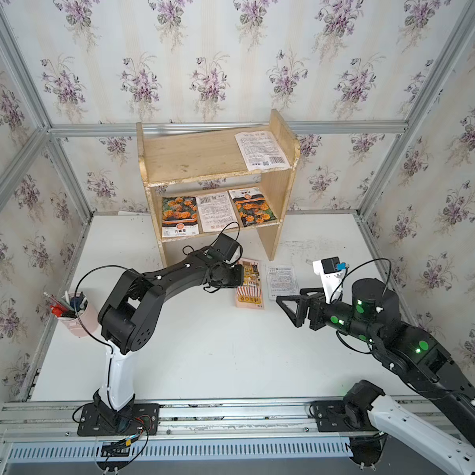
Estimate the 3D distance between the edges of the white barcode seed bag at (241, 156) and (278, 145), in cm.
11.1
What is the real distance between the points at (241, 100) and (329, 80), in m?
0.271
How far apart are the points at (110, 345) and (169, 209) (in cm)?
49.1
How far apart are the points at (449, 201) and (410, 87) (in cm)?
37.0
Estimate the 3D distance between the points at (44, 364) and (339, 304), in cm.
82.9
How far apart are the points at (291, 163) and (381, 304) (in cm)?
41.8
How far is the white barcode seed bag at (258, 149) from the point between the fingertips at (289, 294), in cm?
39.3
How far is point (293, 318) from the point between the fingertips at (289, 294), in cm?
9.1
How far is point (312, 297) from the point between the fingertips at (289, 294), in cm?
10.1
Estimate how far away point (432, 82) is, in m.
0.849
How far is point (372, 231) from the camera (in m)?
1.228
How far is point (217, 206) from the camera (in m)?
0.957
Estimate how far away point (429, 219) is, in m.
0.910
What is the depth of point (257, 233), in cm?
116.6
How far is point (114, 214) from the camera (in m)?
1.250
